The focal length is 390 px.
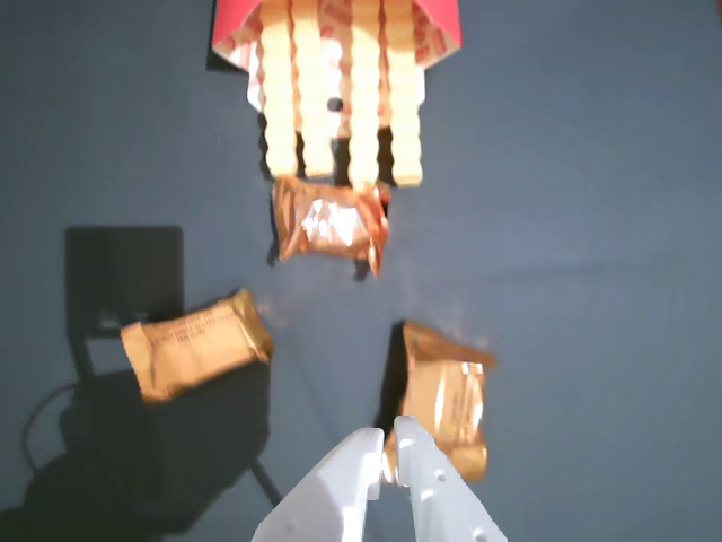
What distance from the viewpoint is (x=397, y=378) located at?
19.2 centimetres

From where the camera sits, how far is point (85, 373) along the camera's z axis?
19.0cm

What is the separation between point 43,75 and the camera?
0.183m

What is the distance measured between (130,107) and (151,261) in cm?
7.2

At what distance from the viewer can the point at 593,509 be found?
0.195m

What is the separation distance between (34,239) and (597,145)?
10.82 inches

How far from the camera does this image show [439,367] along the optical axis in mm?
173

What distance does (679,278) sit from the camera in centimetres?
19.5

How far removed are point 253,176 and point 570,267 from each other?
160 millimetres

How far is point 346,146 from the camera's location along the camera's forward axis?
182 millimetres

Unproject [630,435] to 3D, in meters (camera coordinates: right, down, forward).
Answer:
(0.150, 0.069, 0.196)

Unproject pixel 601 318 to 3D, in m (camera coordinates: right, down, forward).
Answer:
(0.134, 0.011, 0.194)

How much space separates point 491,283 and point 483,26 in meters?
0.124

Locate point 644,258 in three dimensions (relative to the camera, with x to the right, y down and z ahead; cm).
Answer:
(15.6, -1.9, 19.4)

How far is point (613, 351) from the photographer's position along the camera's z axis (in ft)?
0.638

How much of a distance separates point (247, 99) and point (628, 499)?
0.894 ft

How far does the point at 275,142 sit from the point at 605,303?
0.576ft

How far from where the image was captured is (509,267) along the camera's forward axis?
0.191 metres
